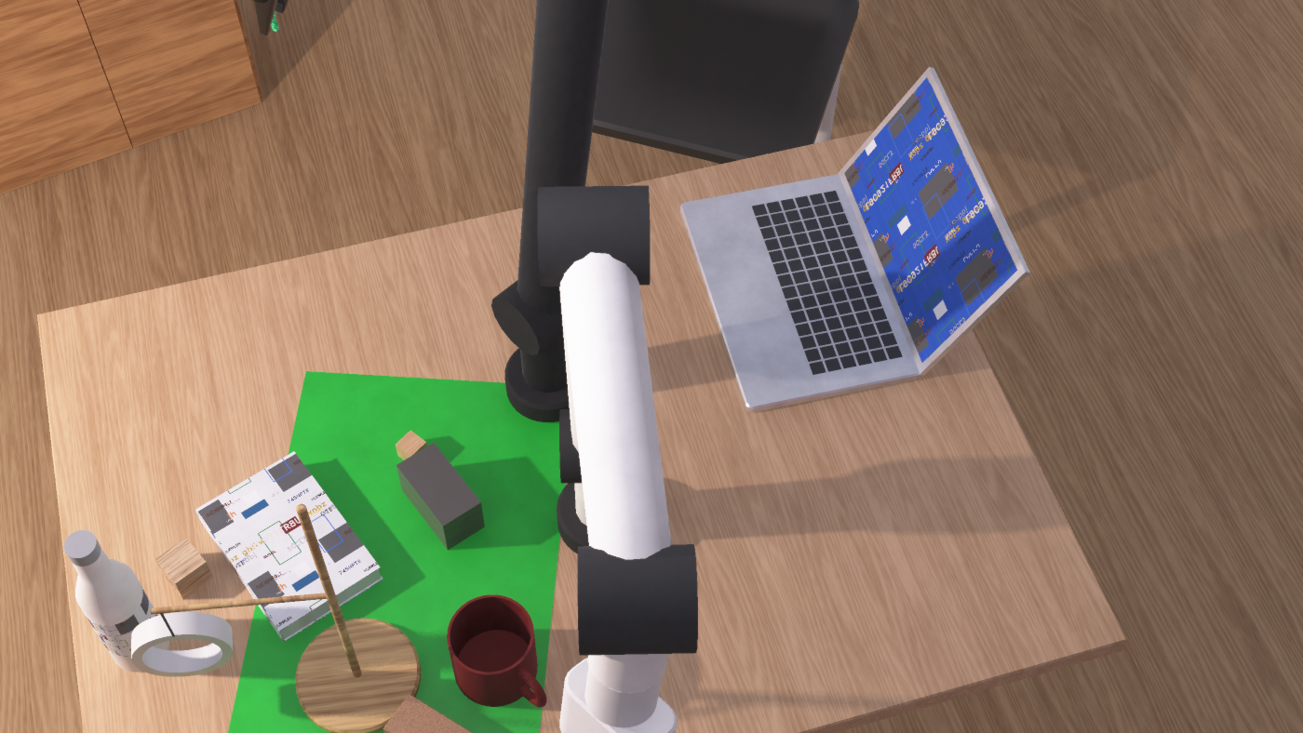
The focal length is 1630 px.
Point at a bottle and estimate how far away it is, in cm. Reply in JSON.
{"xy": [109, 596], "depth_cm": 158.4}
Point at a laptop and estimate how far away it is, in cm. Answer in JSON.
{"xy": [857, 261], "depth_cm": 200.9}
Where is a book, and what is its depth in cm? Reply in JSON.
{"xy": [280, 545], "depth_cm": 176.2}
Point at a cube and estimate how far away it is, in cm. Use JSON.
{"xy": [184, 568], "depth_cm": 173.4}
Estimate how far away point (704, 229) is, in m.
2.036
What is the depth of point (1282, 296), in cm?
291.9
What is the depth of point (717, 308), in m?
1.968
